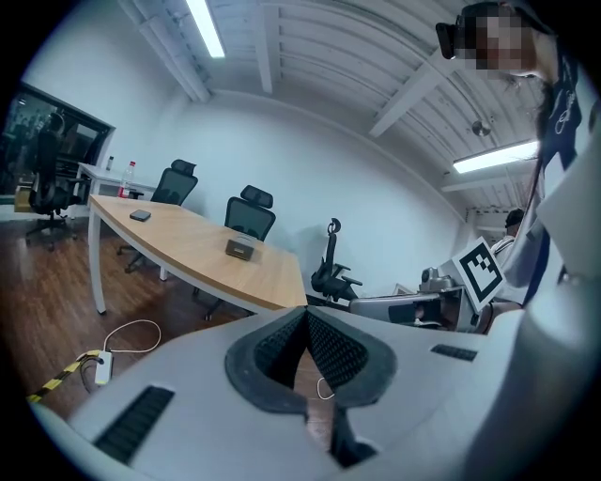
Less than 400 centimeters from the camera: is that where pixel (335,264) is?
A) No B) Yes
B) Yes
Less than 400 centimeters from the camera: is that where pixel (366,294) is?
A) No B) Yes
B) Yes
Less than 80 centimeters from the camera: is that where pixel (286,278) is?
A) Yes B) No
A) Yes
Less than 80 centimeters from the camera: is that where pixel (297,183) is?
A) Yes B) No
B) No
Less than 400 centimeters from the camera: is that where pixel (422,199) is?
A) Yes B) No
A) Yes
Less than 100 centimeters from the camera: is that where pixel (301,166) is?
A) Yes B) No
B) No
